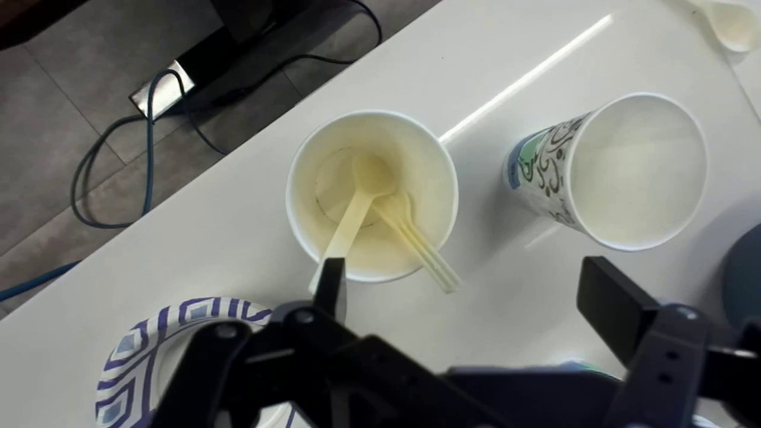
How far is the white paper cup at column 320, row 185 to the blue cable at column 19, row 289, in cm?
The distance is about 112.5 centimeters.
